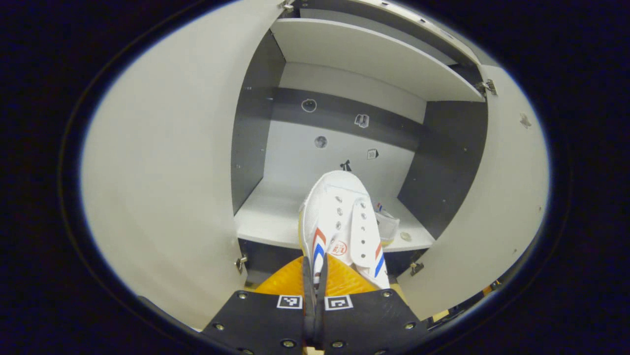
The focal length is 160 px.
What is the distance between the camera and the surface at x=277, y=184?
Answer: 304 millimetres.
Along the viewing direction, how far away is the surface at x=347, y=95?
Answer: 241 millimetres.
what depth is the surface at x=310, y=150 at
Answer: 276 millimetres.
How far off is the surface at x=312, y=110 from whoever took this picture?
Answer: 244 millimetres.
